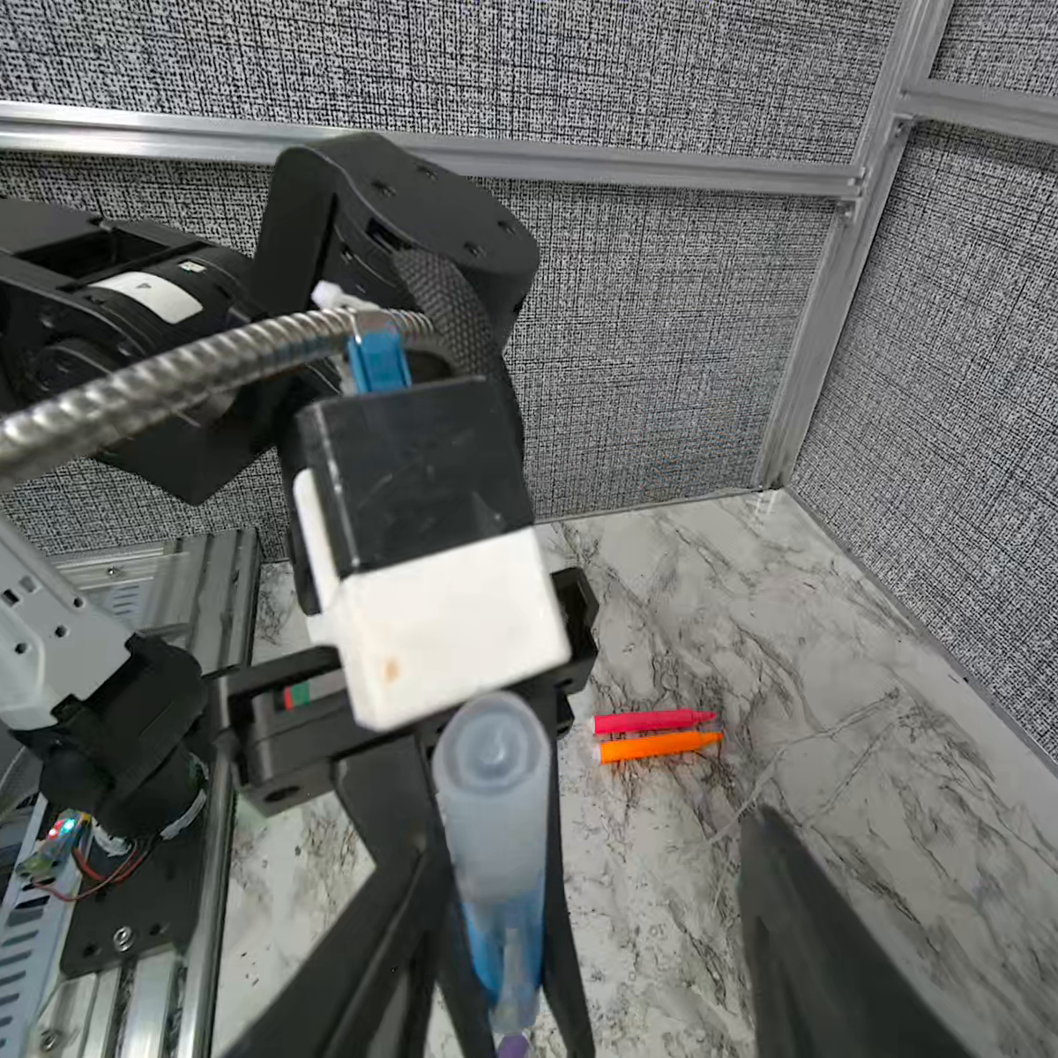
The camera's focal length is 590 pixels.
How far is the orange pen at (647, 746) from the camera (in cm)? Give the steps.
Real span ≈ 11.7 cm
Opposite edges: (598, 753), (722, 736)
Apparent span = sqrt((722 - 598)^2 + (753 - 736)^2) = 125 px
Distance = focal length * real span / apparent span = 590 * 11.7 / 125 = 55.2 cm
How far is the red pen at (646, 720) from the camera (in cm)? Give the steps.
Real span ≈ 12.0 cm
Opposite edges: (593, 725), (716, 715)
Apparent span = sqrt((716 - 593)^2 + (725 - 715)^2) = 123 px
Distance = focal length * real span / apparent span = 590 * 12.0 / 123 = 57.6 cm
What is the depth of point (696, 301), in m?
0.747
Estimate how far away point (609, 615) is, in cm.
65.6
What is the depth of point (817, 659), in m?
0.640
